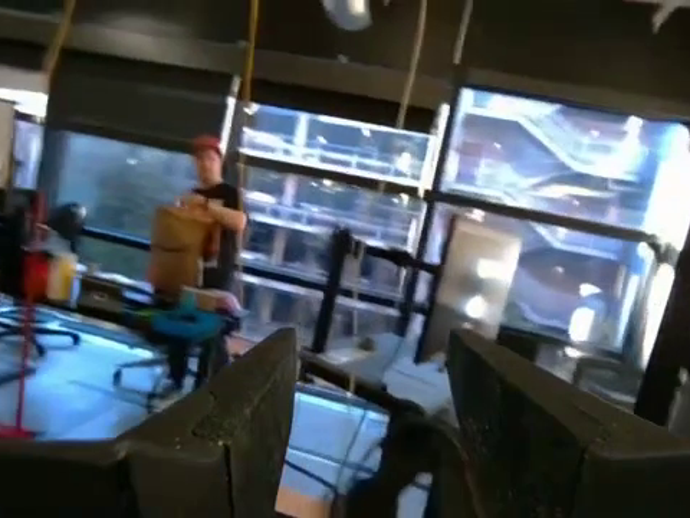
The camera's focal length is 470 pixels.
**Range to point x=154, y=147 (feet)?**
Around 12.4 ft.

**Estimate, in the real 3D scene, the distance from point x=134, y=120 to point x=490, y=32. (in feet)**
Around 9.4 ft.

**What's the depth of point x=490, y=32 in this frame (feet)?**
Around 11.2 ft.

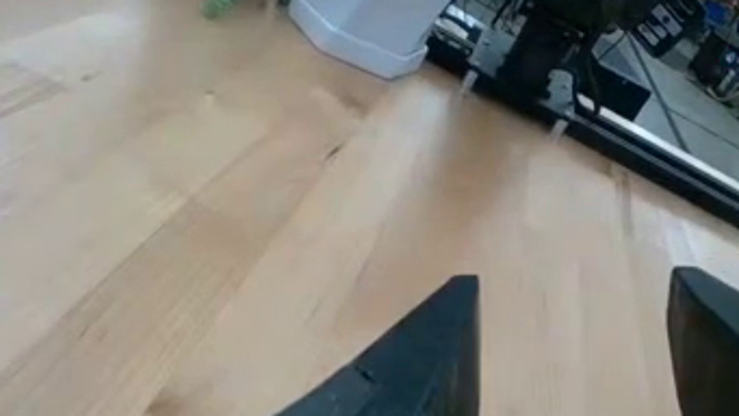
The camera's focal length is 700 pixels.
**Range to point x=154, y=33 (feet)?**
Around 1.7 ft.

**Estimate, in the real 3D scene, the distance from point x=362, y=50 to point x=423, y=367. (in feet)**
Around 1.9 ft.

**What's the depth of point x=165, y=76 in this frame (feet)?**
Around 1.5 ft.

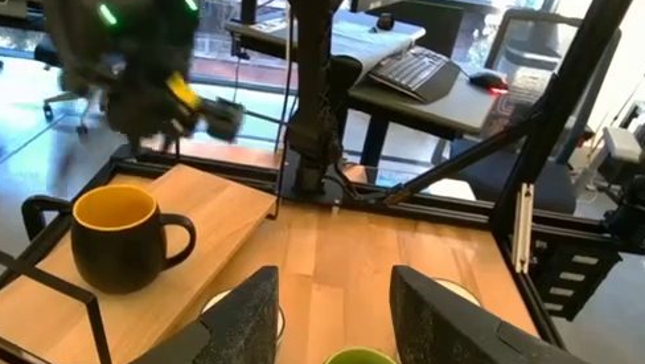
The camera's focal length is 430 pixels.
**Range to point x=19, y=64 (feet)?**
Around 11.3 ft.

**Estimate, in the real 3D scene, the distance from point x=183, y=313 to point x=530, y=326. (in feet)**
Around 1.7 ft.

**What's the depth of point x=403, y=29 in this frame (feet)?**
Around 5.2 ft.

